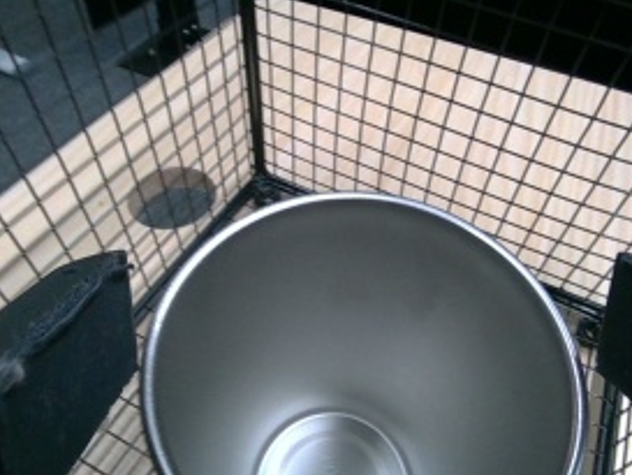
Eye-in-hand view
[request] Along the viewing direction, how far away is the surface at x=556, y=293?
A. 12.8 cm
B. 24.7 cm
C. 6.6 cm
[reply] B
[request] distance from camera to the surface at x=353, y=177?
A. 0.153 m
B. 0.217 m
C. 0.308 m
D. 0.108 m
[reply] C
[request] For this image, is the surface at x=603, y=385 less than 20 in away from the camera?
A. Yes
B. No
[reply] A
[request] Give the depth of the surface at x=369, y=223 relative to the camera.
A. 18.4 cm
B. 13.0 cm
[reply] B
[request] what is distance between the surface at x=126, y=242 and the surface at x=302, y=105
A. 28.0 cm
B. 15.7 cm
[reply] B
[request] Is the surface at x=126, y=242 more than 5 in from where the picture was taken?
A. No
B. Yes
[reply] B
